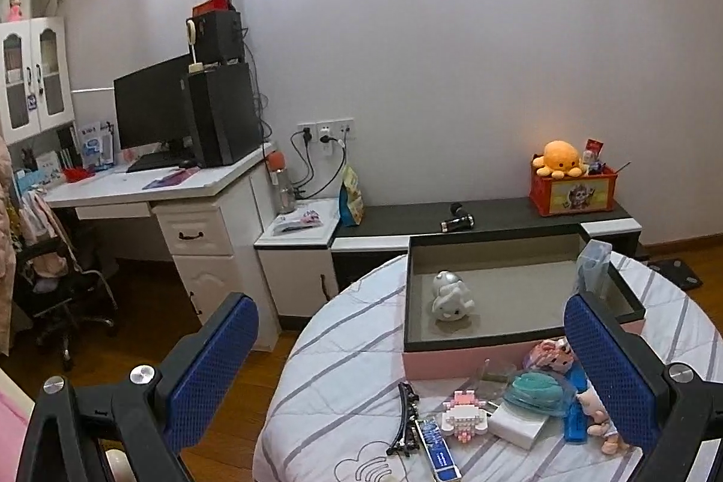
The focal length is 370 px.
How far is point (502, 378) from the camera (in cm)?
33.1
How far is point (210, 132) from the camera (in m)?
1.19
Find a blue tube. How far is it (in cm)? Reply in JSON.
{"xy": [439, 452], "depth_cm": 26.7}
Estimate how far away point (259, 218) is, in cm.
135.7
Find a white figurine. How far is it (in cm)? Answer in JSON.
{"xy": [451, 296], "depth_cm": 43.5}
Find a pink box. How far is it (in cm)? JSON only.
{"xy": [447, 361], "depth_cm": 35.6}
